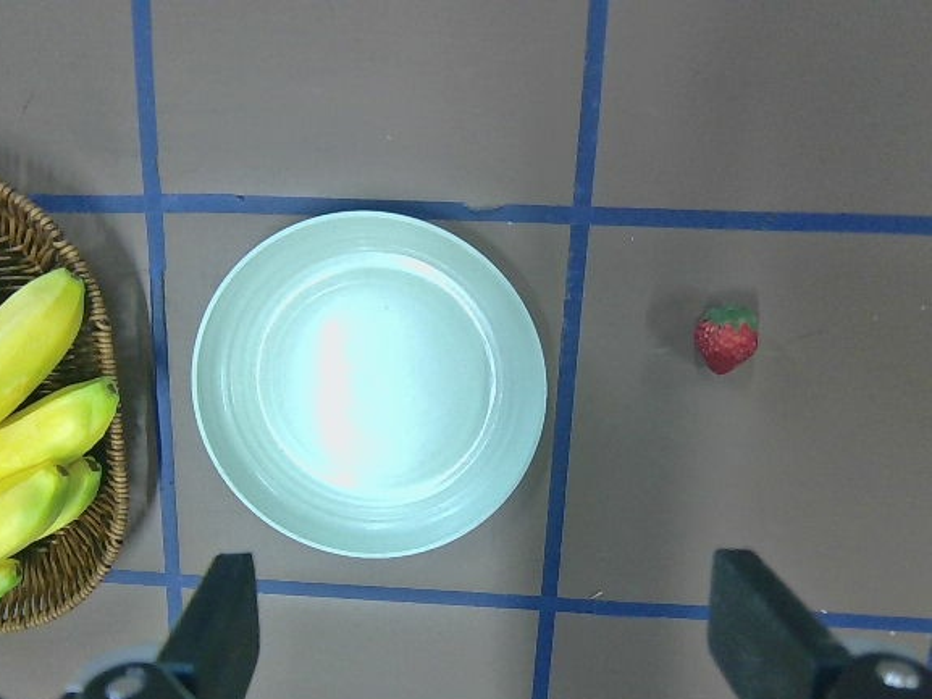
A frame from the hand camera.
If a camera's view just spans the plate at 370,383, would the strawberry at 726,330 at that same distance fit inside it too? Yes.
For a close-range photo scan at the same distance, which of the strawberry at 726,330 or the plate at 370,383 would take fewer shots to cover completely? The strawberry.
Should a planner that only sees the left half of the picture be able to grasp the strawberry at 726,330? No.
Gust hitting the strawberry at 726,330 on its centre-facing side: would it move left or right in the photo? Right.
